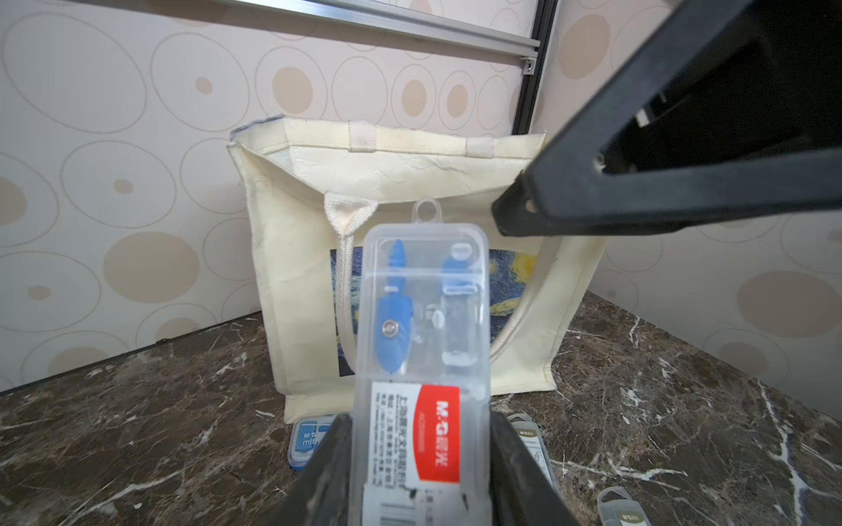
(1) 30 mm of clearance, enough for the red label? Answer yes or no.
Solution: yes
(2) What's the depth of the canvas bag in this frame?
Solution: 384 mm
(3) How far does the red label lie from the point of view of this shot?
Solution: 82 mm
